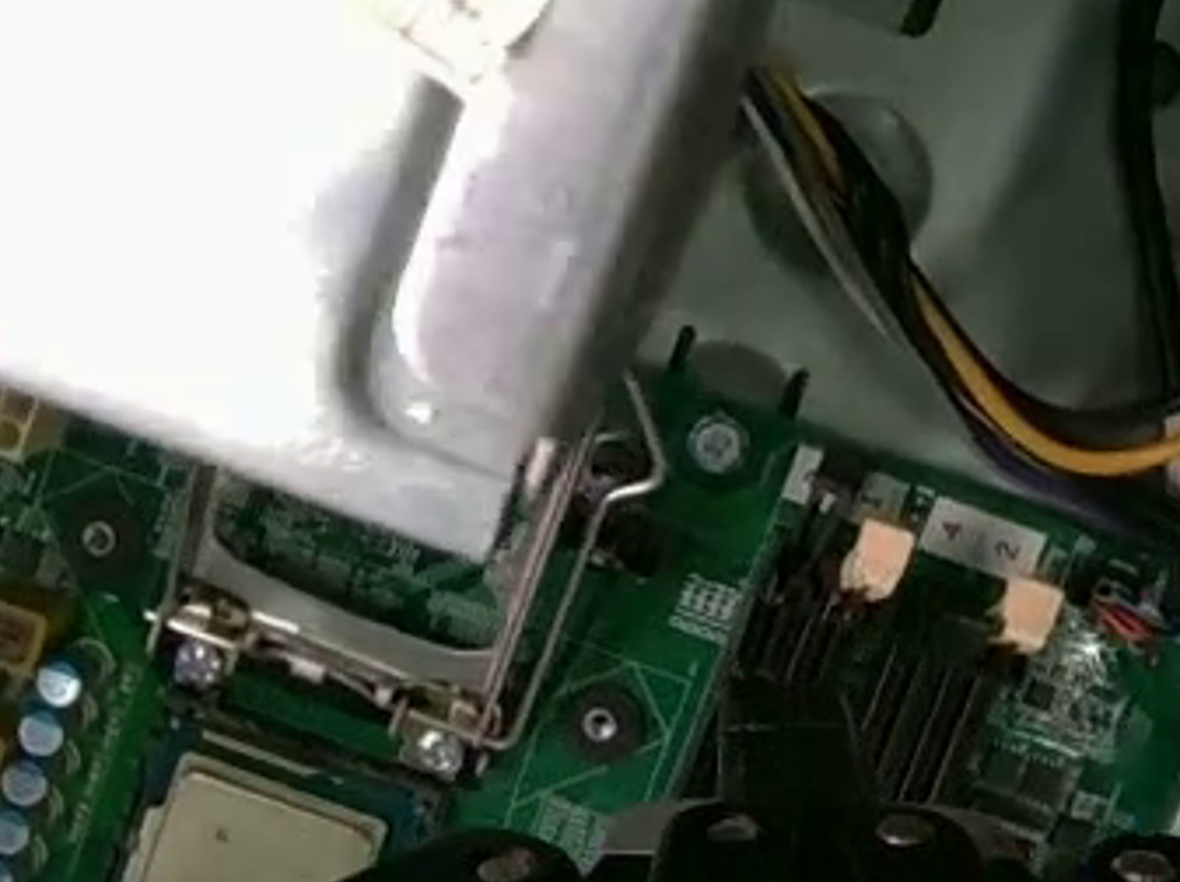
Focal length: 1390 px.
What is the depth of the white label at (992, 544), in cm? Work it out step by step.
Actual size ≈ 1.7 cm
Endpoints: (927, 521), (1039, 562)
Size in the image = √((1039 − 927)² + (562 − 521)²) = 119 px
Distance = focal length × actual size ÷ size in the image = 1390 × 1.7 ÷ 119 = 19.9 cm
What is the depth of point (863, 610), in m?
0.188
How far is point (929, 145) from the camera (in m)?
0.203
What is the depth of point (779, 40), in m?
0.202
